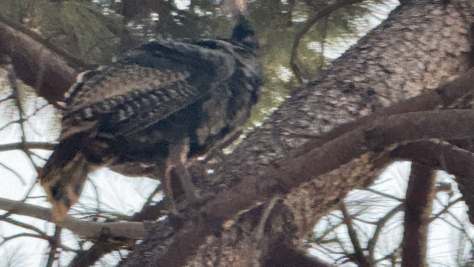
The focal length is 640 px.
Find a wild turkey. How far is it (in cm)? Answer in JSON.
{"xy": [154, 111], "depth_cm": 168.6}
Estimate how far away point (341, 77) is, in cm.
182.2
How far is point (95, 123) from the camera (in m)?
1.620
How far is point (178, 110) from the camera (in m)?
1.723
